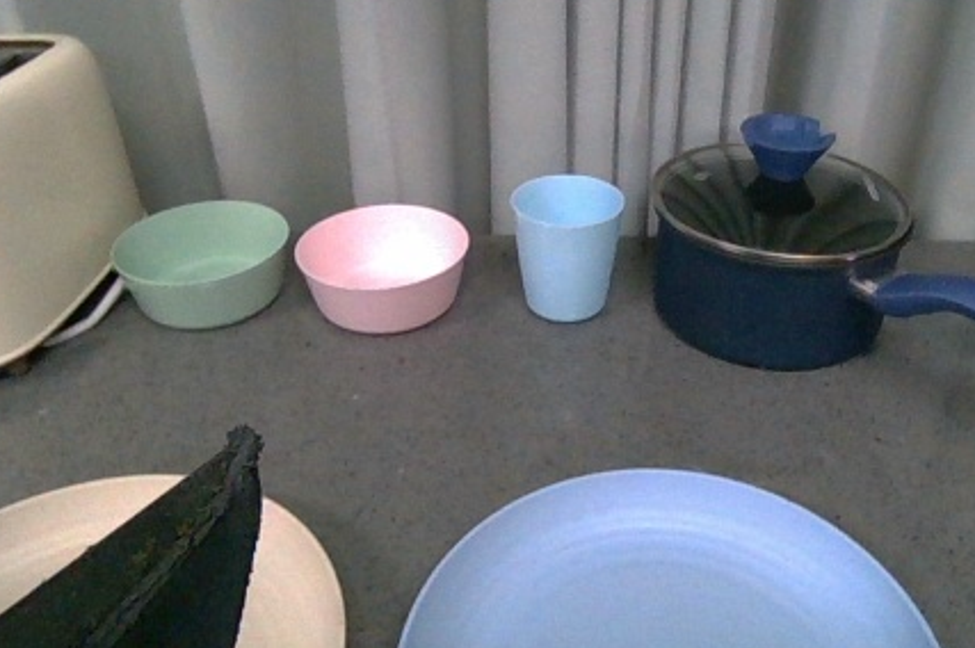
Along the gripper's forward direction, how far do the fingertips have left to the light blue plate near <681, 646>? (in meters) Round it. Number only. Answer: 0.18
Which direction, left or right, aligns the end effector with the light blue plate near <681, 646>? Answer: right
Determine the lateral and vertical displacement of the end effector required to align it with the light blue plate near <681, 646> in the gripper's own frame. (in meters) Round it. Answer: right 0.05; down 0.27
